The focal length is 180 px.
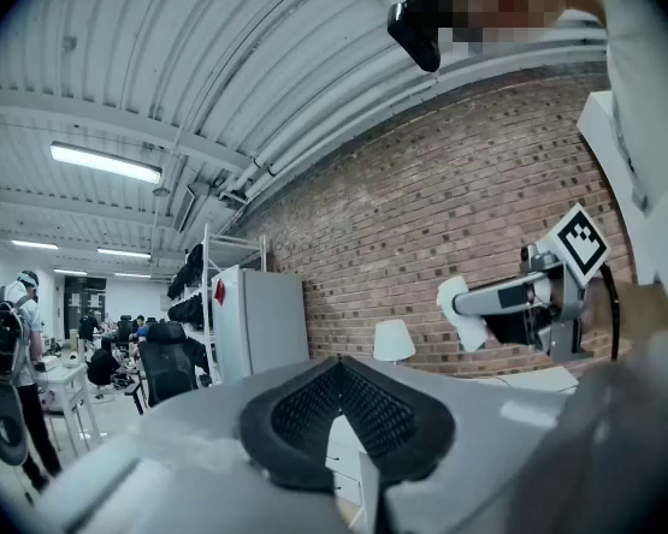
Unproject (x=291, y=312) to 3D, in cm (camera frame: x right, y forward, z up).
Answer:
(-30.6, 128.1, -33.0)

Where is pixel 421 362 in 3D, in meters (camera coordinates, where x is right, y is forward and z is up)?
(0.494, 0.900, -0.540)

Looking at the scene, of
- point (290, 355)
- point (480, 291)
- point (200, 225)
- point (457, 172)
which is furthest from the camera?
point (200, 225)

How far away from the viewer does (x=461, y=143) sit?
814 millimetres

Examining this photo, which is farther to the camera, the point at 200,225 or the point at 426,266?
the point at 200,225

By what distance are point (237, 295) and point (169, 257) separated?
14.483ft

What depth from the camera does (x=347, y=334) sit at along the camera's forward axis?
1204 mm

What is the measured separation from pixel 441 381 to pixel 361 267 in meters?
1.12

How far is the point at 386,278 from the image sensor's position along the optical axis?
1069 mm

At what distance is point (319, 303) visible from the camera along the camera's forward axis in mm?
1371

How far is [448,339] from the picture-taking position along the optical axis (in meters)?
0.83

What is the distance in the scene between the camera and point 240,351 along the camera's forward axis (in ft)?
3.06

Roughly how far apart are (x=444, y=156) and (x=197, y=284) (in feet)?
7.87

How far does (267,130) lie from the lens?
56.81 inches

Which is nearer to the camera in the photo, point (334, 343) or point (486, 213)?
point (486, 213)

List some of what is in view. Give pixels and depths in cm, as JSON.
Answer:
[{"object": "white lamp", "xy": [394, 340], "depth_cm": 80.3}, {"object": "brick wall", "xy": [425, 230], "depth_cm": 94.6}]

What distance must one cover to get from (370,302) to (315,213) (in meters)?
0.84

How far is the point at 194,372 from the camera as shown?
1223mm
